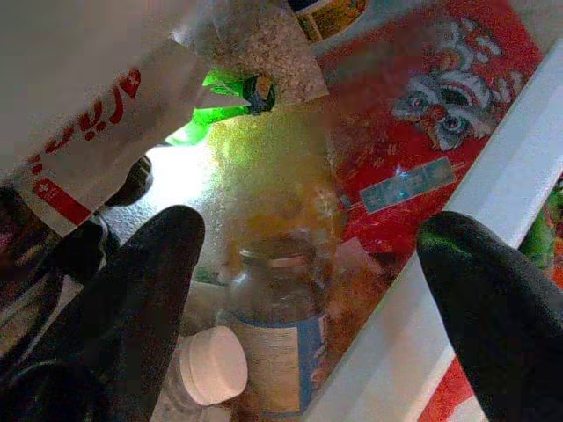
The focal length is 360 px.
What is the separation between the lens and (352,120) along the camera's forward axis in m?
0.312

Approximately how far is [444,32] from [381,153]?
119 millimetres

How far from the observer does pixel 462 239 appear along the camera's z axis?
8.4cm

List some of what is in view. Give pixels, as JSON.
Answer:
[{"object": "glass jar", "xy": [277, 325]}, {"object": "green bottle", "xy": [214, 115]}, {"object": "white round cap", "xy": [211, 365]}]

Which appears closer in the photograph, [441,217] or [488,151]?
[441,217]

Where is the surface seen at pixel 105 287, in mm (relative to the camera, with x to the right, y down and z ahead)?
(-33, 14, 66)

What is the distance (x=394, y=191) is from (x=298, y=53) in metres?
0.146

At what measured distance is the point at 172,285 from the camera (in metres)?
0.079

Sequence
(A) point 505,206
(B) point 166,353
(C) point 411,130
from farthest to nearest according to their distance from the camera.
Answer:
(C) point 411,130 → (A) point 505,206 → (B) point 166,353

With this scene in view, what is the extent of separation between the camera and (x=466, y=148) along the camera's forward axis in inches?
10.85

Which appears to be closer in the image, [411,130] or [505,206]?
[505,206]

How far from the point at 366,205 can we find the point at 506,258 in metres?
0.221

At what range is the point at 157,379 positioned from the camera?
0.071 meters

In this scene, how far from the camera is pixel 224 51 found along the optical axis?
0.949 ft

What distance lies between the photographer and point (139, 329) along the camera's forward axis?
2.49 inches

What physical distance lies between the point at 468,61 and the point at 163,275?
1.007ft

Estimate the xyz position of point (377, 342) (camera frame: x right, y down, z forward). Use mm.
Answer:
(37, 53, 141)

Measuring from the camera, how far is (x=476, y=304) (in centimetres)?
7.5
